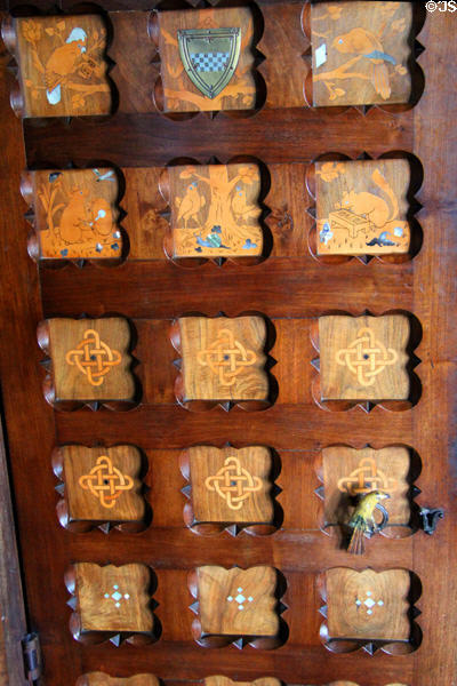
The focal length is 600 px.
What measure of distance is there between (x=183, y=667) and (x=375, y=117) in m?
1.03

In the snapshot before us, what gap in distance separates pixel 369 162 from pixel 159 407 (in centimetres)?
53

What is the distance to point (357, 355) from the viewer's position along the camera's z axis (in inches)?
39.4

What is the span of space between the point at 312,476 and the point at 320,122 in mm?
581

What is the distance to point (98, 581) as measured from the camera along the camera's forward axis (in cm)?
113

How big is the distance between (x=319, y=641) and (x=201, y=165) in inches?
34.1

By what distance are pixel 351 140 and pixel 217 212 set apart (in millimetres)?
236

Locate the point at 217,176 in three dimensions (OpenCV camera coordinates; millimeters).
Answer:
(-17, -266, 968)

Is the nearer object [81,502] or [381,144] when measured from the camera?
[381,144]

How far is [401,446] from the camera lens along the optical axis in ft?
3.36

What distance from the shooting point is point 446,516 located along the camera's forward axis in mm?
1036

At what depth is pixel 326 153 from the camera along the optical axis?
0.94m

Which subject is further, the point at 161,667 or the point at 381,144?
the point at 161,667

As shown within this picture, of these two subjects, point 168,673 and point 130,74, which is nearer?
point 130,74

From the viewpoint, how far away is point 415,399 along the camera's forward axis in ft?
3.29

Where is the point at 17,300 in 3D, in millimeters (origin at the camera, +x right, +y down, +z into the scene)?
(-364, -74, 1043)

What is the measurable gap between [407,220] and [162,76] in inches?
17.6

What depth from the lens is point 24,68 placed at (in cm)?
97

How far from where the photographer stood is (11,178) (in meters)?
1.00

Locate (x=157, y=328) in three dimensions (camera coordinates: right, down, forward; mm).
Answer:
(-121, -24, 1026)

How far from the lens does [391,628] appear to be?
42.9 inches
